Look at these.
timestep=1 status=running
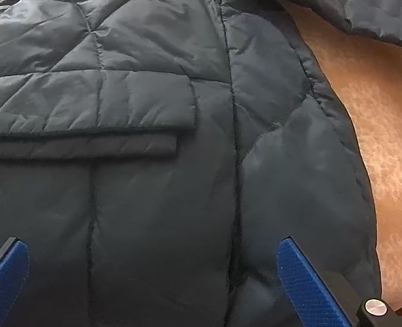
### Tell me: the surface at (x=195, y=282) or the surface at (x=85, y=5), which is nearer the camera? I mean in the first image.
The surface at (x=195, y=282).

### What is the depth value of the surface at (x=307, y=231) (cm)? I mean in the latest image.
14.3 cm.

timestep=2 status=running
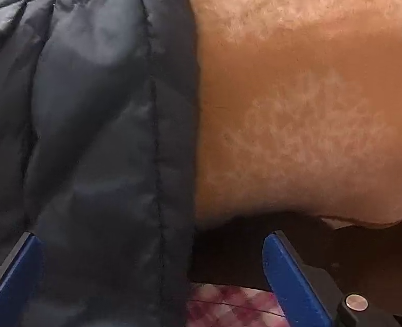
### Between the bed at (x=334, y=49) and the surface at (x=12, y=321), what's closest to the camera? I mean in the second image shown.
The surface at (x=12, y=321).

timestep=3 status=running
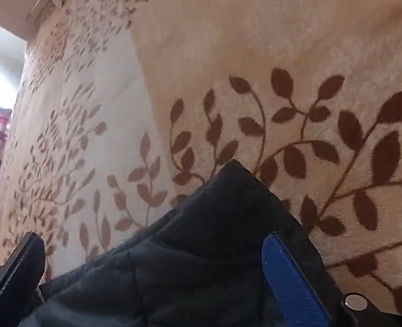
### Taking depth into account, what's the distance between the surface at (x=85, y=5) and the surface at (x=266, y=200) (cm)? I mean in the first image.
18.7 cm.

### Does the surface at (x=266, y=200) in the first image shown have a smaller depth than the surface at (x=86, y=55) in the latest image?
Yes.

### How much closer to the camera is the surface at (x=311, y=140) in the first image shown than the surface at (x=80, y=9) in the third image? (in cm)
64.8 cm.

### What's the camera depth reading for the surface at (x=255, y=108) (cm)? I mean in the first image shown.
17.6 cm.

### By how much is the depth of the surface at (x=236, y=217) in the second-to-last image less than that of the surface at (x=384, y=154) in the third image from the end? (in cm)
3.6 cm.

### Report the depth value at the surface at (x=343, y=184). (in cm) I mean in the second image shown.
16.1 cm.

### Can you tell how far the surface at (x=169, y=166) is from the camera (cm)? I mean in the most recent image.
29.8 cm.

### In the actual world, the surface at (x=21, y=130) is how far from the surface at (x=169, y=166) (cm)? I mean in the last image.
72.1 cm.

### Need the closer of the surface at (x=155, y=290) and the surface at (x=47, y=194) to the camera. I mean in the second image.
The surface at (x=155, y=290).

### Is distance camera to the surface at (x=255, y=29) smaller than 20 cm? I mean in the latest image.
No.

